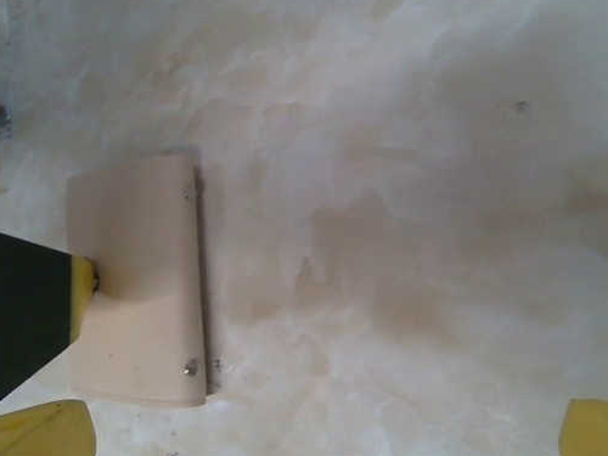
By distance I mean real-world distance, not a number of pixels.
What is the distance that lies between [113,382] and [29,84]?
7.24 inches

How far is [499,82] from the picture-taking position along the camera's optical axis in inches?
5.97

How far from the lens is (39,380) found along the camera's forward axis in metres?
0.265

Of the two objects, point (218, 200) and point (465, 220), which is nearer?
point (465, 220)

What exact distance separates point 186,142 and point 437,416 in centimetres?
15.4

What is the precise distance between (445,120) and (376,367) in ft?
0.290

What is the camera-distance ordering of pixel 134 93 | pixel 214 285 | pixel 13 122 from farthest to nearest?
pixel 13 122
pixel 134 93
pixel 214 285

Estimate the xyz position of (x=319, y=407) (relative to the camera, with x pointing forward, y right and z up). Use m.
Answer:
(0.177, 0.006, -0.068)

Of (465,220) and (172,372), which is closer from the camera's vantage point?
(465,220)

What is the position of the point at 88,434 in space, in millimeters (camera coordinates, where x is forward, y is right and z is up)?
(93, -42, -40)

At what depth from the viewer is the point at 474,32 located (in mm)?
157

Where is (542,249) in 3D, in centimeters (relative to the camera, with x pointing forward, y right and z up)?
(14.2, 7.3, -0.7)

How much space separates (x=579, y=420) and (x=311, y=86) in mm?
145

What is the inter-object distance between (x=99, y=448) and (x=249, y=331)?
4.45 inches

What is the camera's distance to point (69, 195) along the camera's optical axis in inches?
9.30

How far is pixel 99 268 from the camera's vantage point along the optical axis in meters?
0.219

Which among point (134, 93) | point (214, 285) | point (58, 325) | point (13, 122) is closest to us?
point (58, 325)

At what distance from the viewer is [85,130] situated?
0.841ft

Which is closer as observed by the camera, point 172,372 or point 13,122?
point 172,372

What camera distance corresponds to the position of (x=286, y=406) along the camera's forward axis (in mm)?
184

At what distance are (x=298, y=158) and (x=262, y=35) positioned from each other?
0.184ft

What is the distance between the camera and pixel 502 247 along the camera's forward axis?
0.148 metres

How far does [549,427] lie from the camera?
13.8 centimetres
